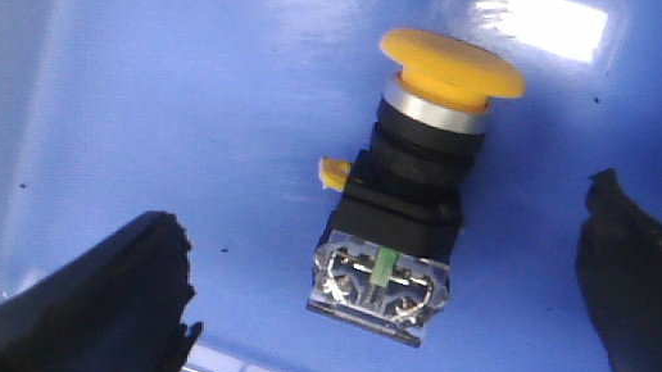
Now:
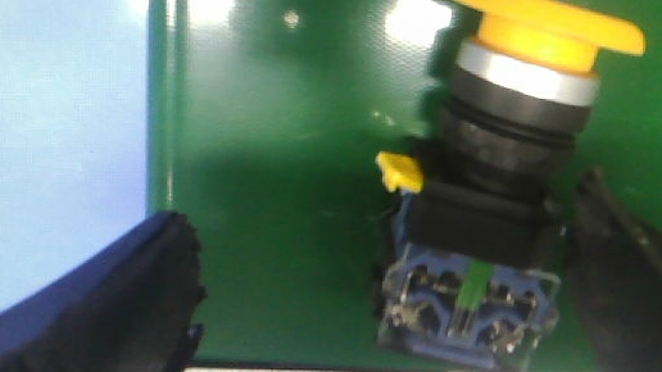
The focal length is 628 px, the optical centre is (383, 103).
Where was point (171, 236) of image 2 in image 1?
on the gripper
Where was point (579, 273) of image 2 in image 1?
on the gripper
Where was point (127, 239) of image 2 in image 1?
on the gripper
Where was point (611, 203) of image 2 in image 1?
on the gripper
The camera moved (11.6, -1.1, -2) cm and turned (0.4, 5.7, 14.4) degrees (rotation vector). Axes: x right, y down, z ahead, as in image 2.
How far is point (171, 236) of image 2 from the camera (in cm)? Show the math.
In image 1: it moves with the camera, so can't triangulate
Estimated depth ≈ 10.2 cm
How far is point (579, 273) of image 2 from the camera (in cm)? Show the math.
In image 1: it moves with the camera, so can't triangulate
Estimated depth ≈ 11.3 cm
